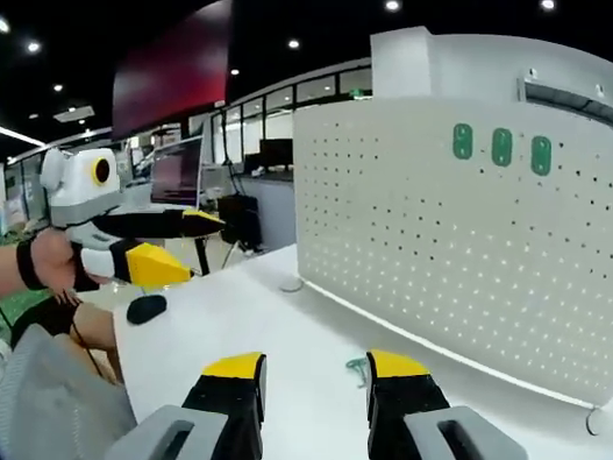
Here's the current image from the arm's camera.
Need depth of the small round disc at [291, 285] from the camera. (in inches) Answer: 21.1 in
Need depth of the small metal hook at [357, 367] from the camera. (in inches) Answer: 12.3 in
Need depth of the white table at [230, 324] from the camera. (in inches) Answer: 16.3 in
Need depth of the white perforated mounting plate at [486, 242] from the camera. (in inches) Answer: 9.6 in
Need depth of the spot at pixel [175, 171] from the camera. (in inches) Answer: 29.3 in
